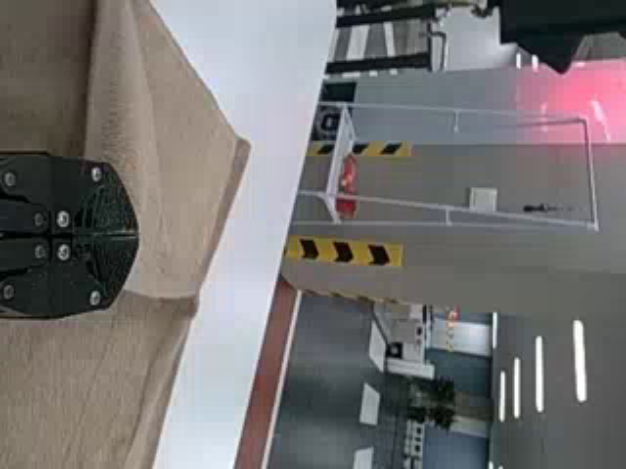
What is the direct line distance between point column 333, row 65 and point column 47, row 376 in metres? Answer: approx. 2.16 m
Which is farther away in this picture, point column 439, row 229 or point column 325, row 354? Answer: point column 325, row 354
Can you tell how far point column 585, row 147 is from the camera in metres? Answer: approx. 1.97 m
